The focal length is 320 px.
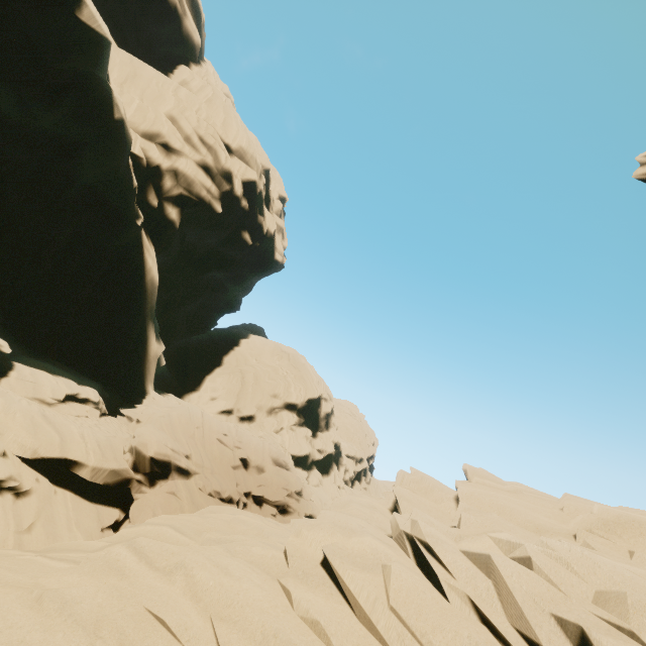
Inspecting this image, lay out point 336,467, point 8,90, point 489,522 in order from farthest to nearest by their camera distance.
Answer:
point 336,467 → point 8,90 → point 489,522

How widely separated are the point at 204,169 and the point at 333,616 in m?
29.9

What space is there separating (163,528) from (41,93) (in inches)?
703

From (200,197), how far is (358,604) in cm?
2811

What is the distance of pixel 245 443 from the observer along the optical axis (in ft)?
69.6

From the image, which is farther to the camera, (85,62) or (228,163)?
(228,163)

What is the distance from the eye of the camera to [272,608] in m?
3.72

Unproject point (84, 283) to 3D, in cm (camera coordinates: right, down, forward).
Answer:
(-1340, -224, 1812)

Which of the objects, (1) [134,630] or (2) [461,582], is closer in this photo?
(1) [134,630]

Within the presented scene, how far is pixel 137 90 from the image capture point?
2395 cm

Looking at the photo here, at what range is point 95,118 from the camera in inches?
598

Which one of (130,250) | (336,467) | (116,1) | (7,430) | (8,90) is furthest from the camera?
(336,467)

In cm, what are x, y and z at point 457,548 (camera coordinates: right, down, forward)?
(179, 300, 430)

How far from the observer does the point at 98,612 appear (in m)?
3.26

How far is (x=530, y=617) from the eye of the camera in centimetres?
316

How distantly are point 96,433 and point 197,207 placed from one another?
64.7 feet

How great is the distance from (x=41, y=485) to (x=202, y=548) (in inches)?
364

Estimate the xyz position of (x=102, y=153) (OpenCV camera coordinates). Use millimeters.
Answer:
(-11277, -8645, 16516)

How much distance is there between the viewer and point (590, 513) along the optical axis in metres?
6.01

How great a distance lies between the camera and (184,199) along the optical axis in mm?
25203

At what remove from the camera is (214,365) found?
102ft

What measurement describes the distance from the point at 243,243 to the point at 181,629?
112 ft

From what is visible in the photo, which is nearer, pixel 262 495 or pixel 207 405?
pixel 262 495
